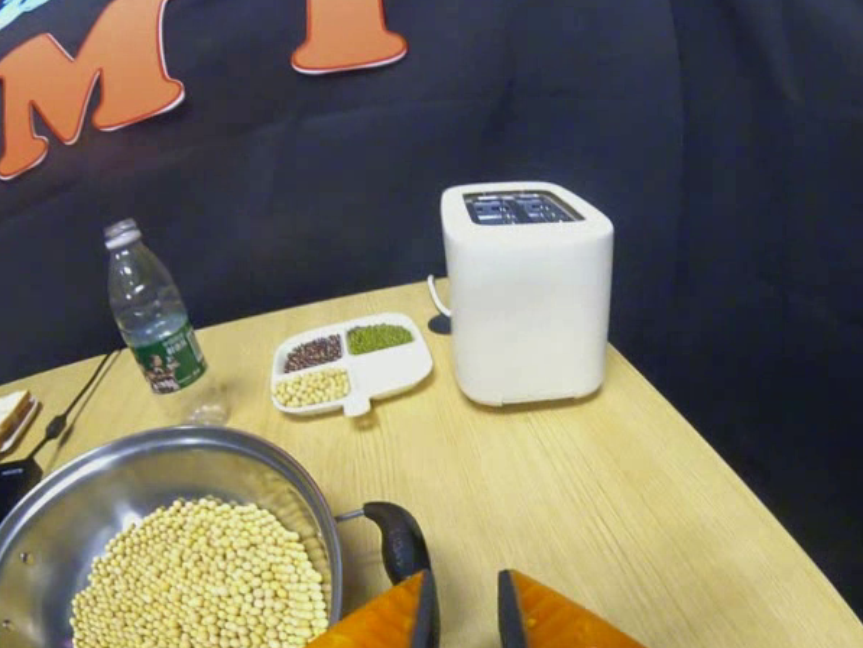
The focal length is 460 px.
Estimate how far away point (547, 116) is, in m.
0.595
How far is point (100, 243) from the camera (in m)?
0.524
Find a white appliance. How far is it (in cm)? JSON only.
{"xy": [525, 233], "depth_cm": 28.9}
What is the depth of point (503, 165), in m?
0.637
